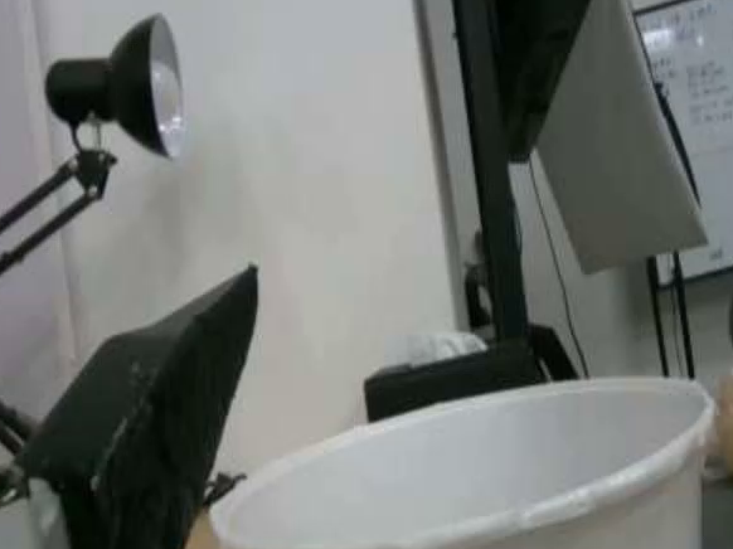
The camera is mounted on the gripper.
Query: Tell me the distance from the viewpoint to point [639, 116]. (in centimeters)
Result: I'd say 162.9 cm.
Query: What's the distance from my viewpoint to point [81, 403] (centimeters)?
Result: Depth: 9.3 cm.
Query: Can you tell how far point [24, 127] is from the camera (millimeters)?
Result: Somewhere near 903 mm.
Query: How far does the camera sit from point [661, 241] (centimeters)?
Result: The camera is 175.0 cm from point [661, 241].
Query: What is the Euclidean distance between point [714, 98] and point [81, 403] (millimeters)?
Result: I'd say 3004 mm.
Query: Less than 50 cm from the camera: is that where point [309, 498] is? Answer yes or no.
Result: yes
